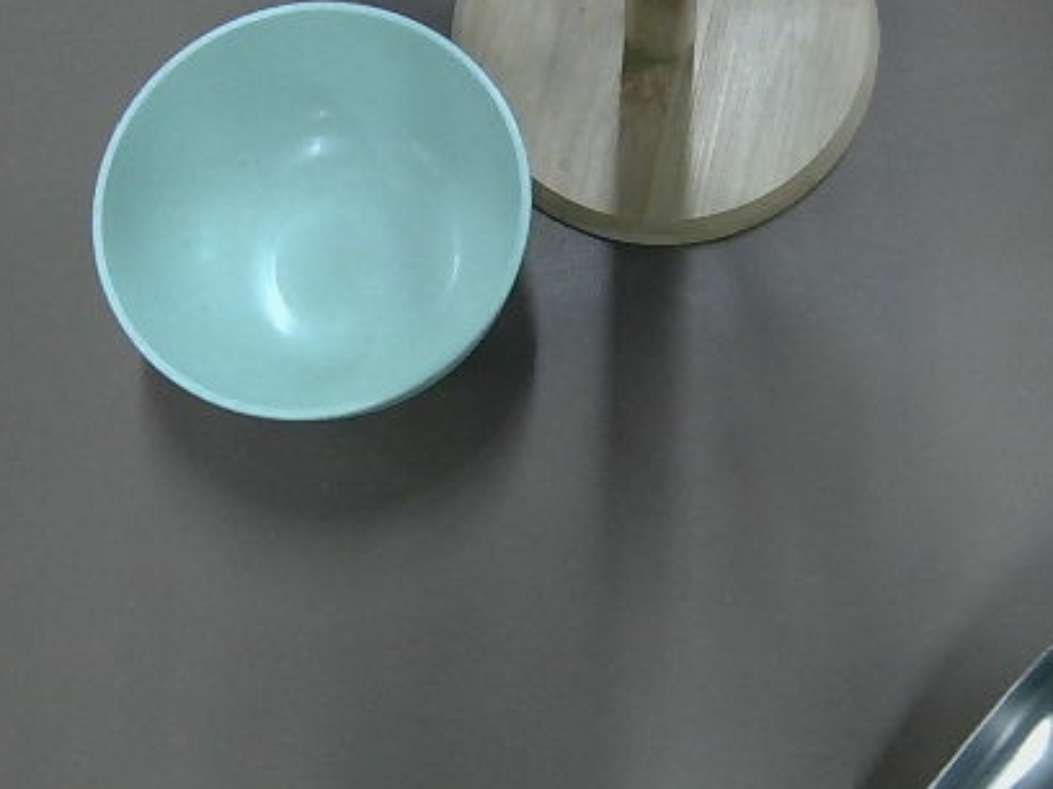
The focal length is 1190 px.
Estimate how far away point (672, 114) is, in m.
0.413
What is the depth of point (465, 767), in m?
0.384
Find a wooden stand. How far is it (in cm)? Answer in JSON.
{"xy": [667, 6], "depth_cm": 38.1}
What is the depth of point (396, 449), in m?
0.406
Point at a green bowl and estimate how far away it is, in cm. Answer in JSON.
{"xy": [316, 181], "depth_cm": 41.3}
